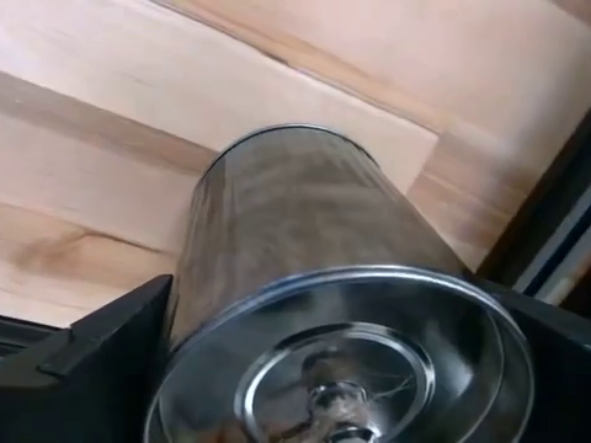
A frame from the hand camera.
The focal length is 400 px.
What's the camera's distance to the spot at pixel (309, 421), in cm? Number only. 8.1
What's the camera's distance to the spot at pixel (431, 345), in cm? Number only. 8.4
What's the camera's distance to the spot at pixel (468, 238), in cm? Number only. 17.4
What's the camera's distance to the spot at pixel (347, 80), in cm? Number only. 13.8
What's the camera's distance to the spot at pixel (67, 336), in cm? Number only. 6.9
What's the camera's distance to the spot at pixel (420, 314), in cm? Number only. 8.0
